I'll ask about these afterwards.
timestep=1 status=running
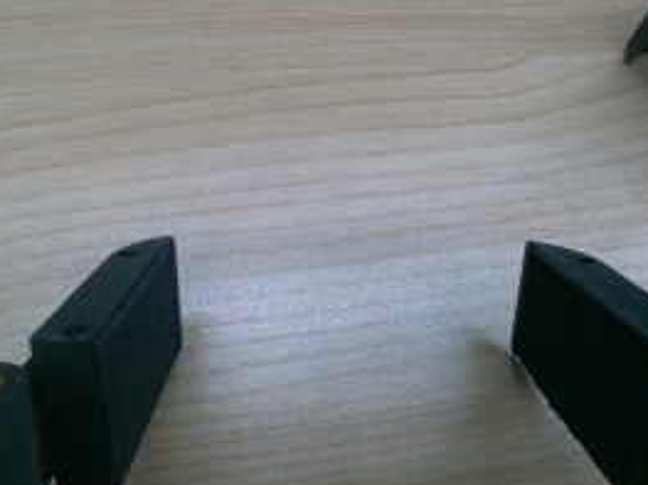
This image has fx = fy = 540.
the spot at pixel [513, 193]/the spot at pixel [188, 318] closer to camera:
spot at pixel [188, 318]
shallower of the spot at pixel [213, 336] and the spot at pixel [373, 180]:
spot at pixel [213, 336]
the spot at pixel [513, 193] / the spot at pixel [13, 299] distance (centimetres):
11.7
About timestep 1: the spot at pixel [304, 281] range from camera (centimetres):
11.7
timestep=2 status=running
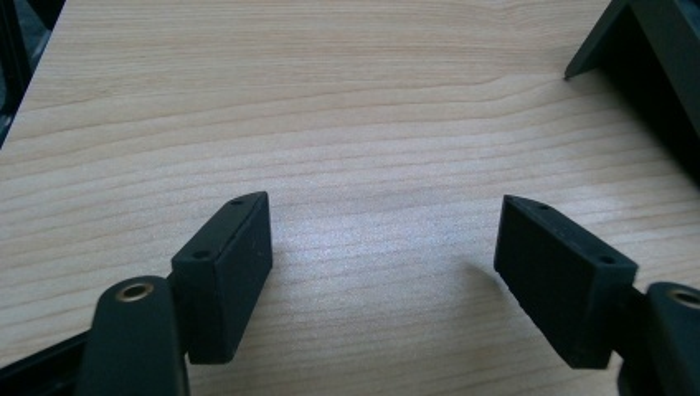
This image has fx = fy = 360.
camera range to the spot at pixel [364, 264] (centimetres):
11.1
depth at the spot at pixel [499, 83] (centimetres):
15.3
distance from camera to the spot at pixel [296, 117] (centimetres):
13.8
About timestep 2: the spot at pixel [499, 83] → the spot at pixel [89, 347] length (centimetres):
16.0
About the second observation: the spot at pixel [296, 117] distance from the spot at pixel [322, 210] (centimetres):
4.1
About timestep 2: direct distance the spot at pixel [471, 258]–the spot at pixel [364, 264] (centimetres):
3.4
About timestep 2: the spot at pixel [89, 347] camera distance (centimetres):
4.9
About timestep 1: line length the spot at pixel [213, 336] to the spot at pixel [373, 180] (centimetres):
5.4
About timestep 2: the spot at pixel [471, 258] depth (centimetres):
11.4
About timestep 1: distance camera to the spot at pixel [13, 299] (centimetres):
11.0
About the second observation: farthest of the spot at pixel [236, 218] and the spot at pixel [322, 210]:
spot at pixel [322, 210]
